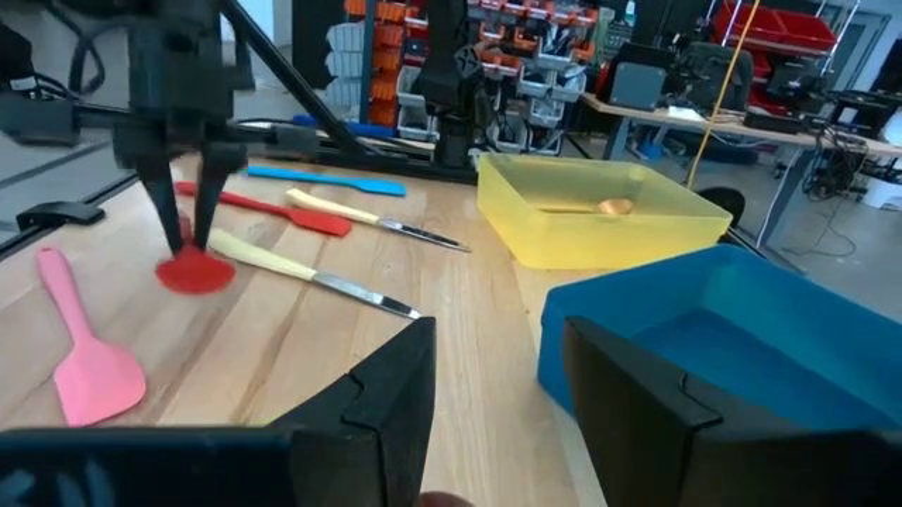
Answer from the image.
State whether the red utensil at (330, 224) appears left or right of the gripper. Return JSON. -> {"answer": "left"}
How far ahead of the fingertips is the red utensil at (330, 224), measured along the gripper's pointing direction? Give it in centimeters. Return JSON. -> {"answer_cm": 36.7}
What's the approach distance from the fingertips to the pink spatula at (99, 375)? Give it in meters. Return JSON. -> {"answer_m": 0.132}
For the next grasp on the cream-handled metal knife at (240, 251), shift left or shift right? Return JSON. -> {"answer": "left"}
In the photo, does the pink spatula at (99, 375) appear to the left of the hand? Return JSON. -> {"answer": true}
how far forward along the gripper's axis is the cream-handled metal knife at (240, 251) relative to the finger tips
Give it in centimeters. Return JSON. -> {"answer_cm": 28.2}
